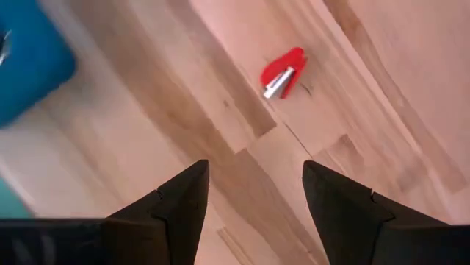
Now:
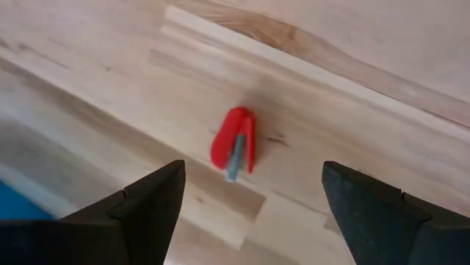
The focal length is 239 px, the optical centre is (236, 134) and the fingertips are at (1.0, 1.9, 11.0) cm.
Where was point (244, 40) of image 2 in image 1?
[324, 9]
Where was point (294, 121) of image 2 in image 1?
[325, 84]
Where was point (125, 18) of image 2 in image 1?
out of view
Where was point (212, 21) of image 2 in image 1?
out of view
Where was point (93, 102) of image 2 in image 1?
out of view
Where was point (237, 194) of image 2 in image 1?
[257, 113]
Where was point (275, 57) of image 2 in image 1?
[338, 35]
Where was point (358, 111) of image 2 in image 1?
[367, 99]
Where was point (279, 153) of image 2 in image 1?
[302, 99]
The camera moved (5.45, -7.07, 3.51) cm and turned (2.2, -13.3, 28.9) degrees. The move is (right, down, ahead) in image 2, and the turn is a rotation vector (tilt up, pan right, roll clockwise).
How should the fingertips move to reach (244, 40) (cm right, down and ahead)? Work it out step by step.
Match in image 1: (324, 9)
Lens distortion: small
Without the rotation = (324, 9) rotated by (-2.2, 13.3, -28.9) degrees = (311, -32)
Parallax in y = -32 - 40 = -72 px
Pixels from centre = -32 - 134 = -166 px
Depth = (focal length * move down - pixels from centre * move ahead) / parallax = (239 * (-7.07) - (-166) * 3.51) / (-72) = (-1689.73 - (-582.66)) / (-72) = -1107.07 / (-72) = 15.4 cm
Right of the camera = (x - centre x) * depth / focal length = (244 - 236) * 15.4 / 239 = 0.5 cm
Down from the camera = (y - centre y) * depth / focal length = (40 - 134) * 15.4 / 239 = -6.1 cm
Offset = (right, down, depth) - fingertips = (0.5, -6.1, 15.4) - (1.0, 1.9, 11.0) = (-0.5, -8.0, 4.4) cm
If I closed now, would that point be between the fingertips? no
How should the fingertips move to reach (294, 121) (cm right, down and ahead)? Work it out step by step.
Match in image 1: (325, 84)
Lens distortion: small
Without the rotation = (325, 84) rotated by (-2.2, 13.3, -28.9) degrees = (353, 34)
Parallax in y = 34 - 121 = -87 px
Pixels from centre = 34 - 134 = -100 px
Depth = (focal length * move down - pixels from centre * move ahead) / parallax = (239 * (-7.07) - (-100) * 3.51) / (-87) = (-1689.73 - (-351)) / (-87) = -1338.73 / (-87) = 15.4 cm
Right of the camera = (x - centre x) * depth / focal length = (294 - 236) * 15.4 / 239 = 3.7 cm
Down from the camera = (y - centre y) * depth / focal length = (121 - 134) * 15.4 / 239 = -0.8 cm
Offset = (right, down, depth) - fingertips = (3.7, -0.8, 15.4) - (1.0, 1.9, 11.0) = (2.7, -2.7, 4.4) cm
If I closed now, would that point be between the fingertips? no
